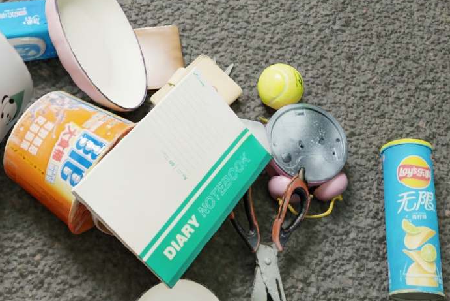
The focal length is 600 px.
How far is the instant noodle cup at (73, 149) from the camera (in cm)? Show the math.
Edge pixels: (122, 117), (71, 232)
Actual span ≈ 14.9 cm
Span in pixels = √((122 - 71)² + (232 - 117)²) = 126 px
Distance = focal length × actual span / span in pixels = 600 × 14.9 / 126 = 71.0 cm
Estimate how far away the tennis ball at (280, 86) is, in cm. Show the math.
Edge pixels: (257, 86), (303, 86)
Actual span ≈ 6.7 cm
Span in pixels = 303 - 257 = 46 px
Distance = focal length × actual span / span in pixels = 600 × 6.7 / 46 = 87.4 cm
